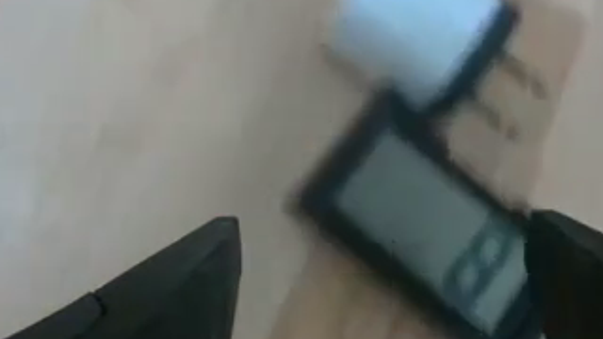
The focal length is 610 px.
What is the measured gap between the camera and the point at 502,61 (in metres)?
0.161

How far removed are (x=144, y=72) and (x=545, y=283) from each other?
0.099m

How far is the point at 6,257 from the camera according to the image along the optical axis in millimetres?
134

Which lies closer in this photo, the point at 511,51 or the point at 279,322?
the point at 279,322

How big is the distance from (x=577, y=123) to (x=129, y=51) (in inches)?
4.65

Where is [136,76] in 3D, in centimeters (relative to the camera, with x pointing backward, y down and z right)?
(-14.4, -2.2, -3.8)

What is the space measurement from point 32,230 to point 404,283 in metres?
0.081

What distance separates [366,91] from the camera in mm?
153

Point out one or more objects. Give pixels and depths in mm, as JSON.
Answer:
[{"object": "small white block", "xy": [417, 38], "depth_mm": 126}, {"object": "grey display", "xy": [430, 253], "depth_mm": 135}]

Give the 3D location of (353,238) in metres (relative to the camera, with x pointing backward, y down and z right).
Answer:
(-0.134, 0.015, 0.011)

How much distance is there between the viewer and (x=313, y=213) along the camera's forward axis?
0.137m

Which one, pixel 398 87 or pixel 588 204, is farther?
pixel 588 204

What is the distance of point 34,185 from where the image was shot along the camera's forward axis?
13.7cm

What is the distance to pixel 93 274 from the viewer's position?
0.448 ft

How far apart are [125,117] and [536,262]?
0.308 ft

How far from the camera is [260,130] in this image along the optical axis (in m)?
0.147

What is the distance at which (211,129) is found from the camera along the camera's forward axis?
0.145 meters
